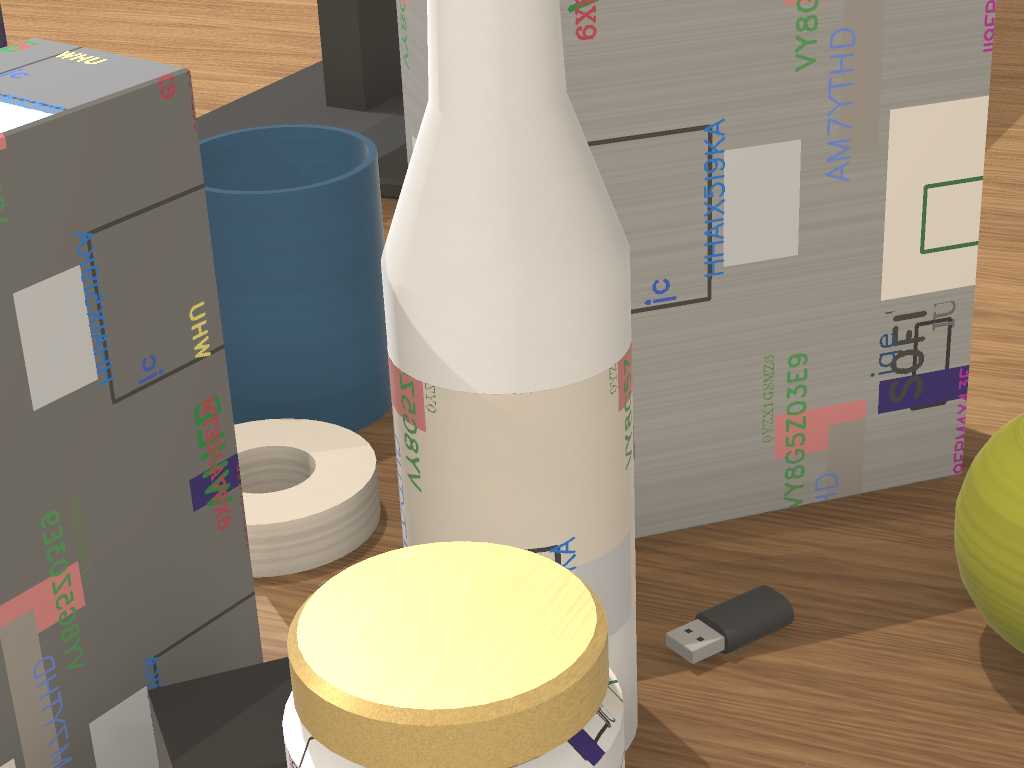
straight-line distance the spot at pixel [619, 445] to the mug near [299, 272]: 0.210 m.
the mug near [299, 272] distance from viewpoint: 0.630 m.
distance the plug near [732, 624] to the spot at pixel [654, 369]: 0.084 m.
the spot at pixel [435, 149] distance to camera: 0.422 m.
